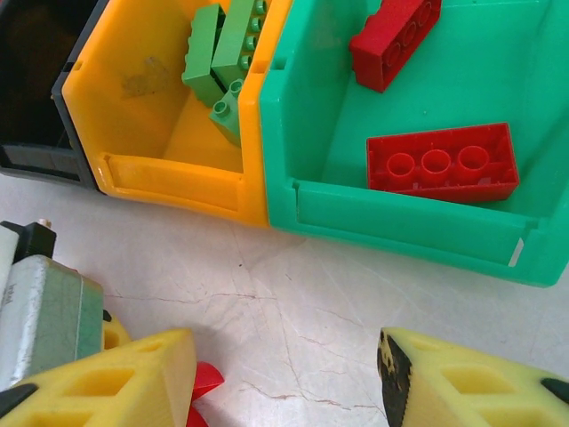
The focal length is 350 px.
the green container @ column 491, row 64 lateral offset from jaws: right: 12 cm
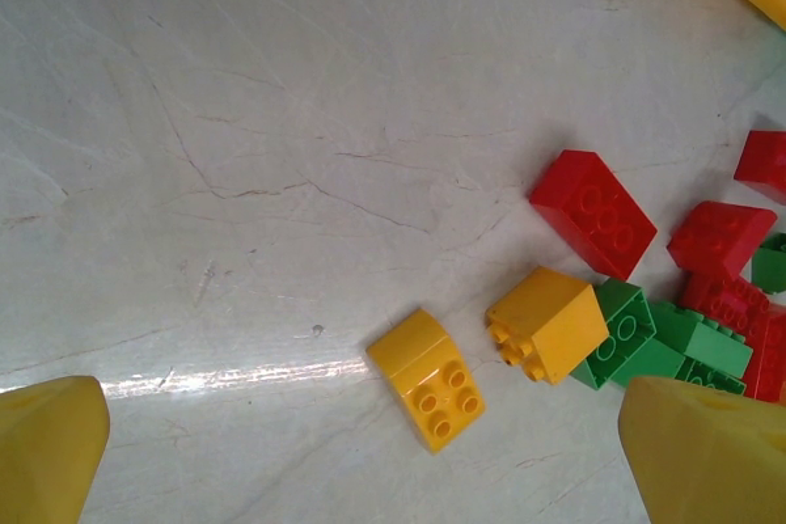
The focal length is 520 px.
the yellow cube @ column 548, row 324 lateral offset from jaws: right: 8 cm
